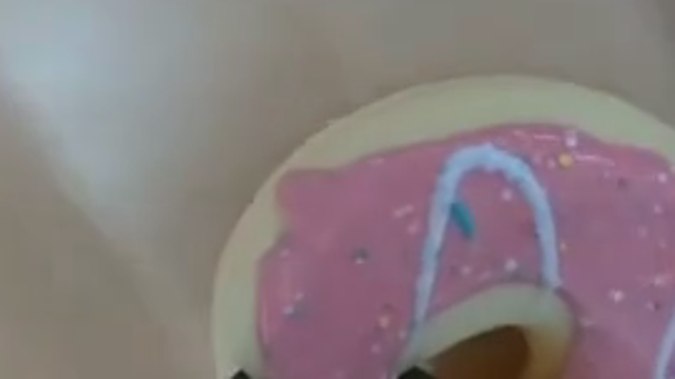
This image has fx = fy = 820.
> Does the camera see point (181, 176) at a greater distance than point (292, 320)? True or false?
true
> How far is it from point (292, 320) over to point (600, 279)? Roughly is fine.
0.04 m
> Say the depth of point (109, 18). Roughly is fine.
0.12 m
